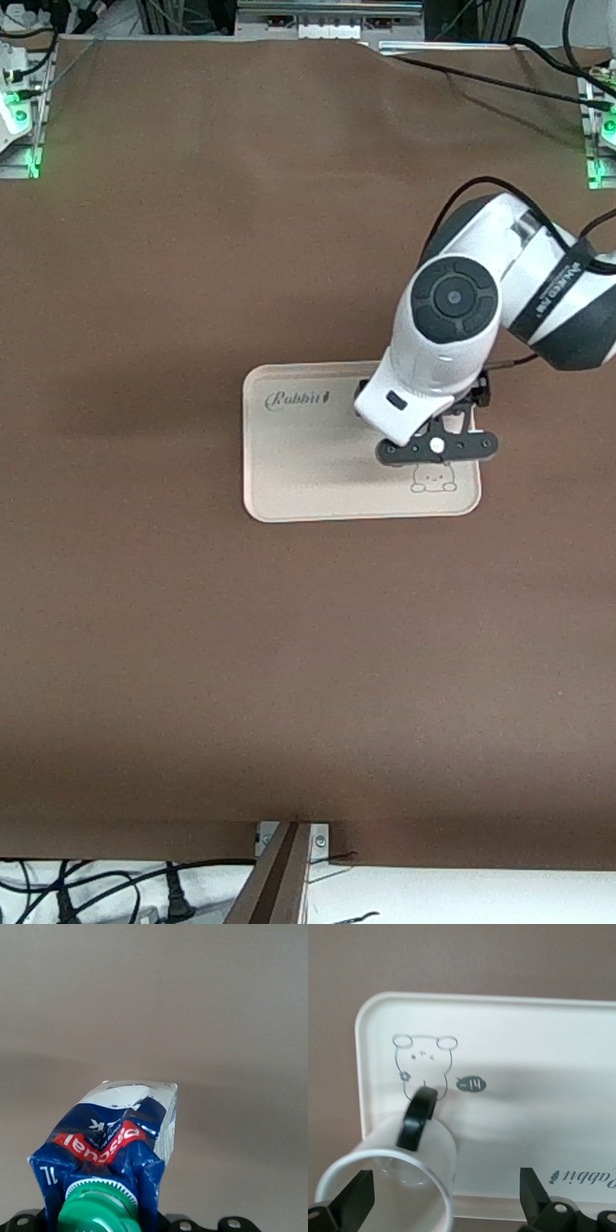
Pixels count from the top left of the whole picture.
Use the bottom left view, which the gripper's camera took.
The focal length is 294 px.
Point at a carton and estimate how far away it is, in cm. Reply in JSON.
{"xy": [107, 1137], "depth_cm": 14.9}
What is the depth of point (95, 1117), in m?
0.174
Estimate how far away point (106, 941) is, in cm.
42.0
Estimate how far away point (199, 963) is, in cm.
42.0
